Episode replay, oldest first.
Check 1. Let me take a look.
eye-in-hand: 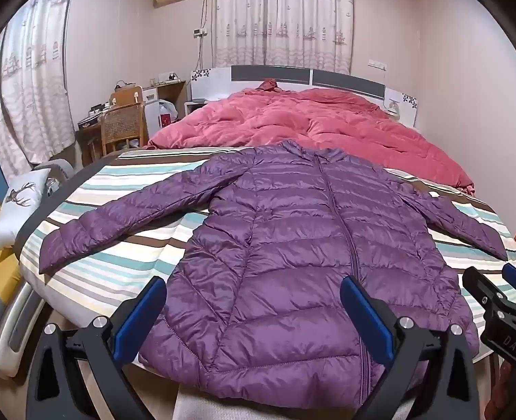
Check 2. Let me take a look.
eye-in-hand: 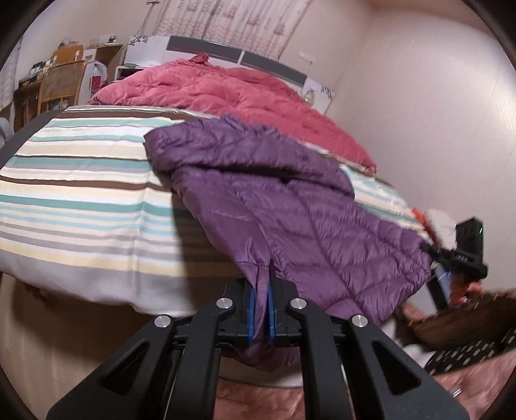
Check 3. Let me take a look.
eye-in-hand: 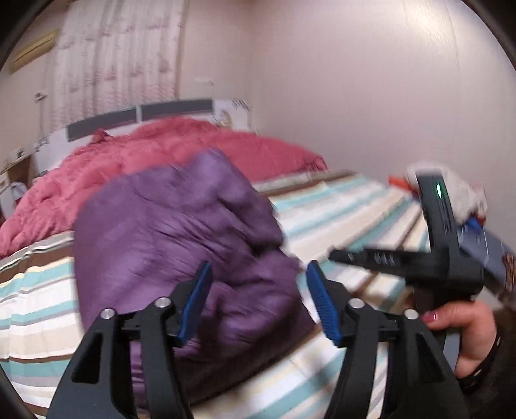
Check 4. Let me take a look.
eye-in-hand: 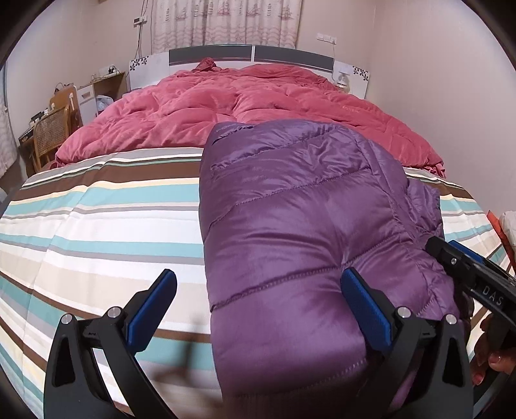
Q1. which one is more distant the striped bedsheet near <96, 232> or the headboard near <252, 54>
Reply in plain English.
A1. It would be the headboard.

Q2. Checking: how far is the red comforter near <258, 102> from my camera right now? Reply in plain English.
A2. 27.0 inches or so.

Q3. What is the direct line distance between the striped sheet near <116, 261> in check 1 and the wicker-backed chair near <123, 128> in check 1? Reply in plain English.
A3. Best guess: 55.3 inches.

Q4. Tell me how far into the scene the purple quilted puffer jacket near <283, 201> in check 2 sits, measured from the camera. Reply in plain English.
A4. Roughly 12.6 inches.

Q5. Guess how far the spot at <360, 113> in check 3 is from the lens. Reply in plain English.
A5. It's roughly 50.1 inches from the lens.

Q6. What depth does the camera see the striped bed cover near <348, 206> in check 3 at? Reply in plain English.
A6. Somewhere near 21.1 inches.

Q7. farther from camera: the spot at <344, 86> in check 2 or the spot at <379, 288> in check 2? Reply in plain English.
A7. The spot at <344, 86> in check 2 is deeper.

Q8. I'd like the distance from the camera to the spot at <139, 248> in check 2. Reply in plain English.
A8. 7.2 inches from the camera.

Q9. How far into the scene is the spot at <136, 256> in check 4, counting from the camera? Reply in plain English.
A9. Its depth is about 7.5 inches.

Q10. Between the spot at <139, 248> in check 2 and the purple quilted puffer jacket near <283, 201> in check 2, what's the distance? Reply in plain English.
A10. roughly 8.9 inches

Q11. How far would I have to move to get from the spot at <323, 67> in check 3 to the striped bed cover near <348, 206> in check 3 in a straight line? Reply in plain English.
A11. That's roughly 63.4 inches.

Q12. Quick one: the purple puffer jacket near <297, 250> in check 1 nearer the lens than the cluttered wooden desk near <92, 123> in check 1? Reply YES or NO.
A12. YES

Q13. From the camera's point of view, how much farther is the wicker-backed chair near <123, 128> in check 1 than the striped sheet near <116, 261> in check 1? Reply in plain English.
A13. I'd say 37.6 inches.

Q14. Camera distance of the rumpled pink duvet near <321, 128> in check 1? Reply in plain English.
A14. Estimated at 34.5 inches.

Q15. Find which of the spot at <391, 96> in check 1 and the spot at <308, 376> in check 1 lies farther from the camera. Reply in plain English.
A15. The spot at <391, 96> in check 1 lies farther out.

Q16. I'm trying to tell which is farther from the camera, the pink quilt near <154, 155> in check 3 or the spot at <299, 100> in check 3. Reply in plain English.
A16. The spot at <299, 100> in check 3 is further away.

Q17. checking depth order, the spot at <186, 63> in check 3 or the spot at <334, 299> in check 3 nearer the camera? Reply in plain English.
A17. the spot at <334, 299> in check 3

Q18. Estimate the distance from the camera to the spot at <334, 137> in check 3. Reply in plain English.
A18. Maybe 62.4 inches.

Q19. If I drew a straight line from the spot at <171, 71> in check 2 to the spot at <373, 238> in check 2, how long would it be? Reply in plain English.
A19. The distance is about 47.9 inches.

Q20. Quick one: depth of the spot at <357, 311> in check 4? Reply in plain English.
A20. 3.5 inches, roughly.

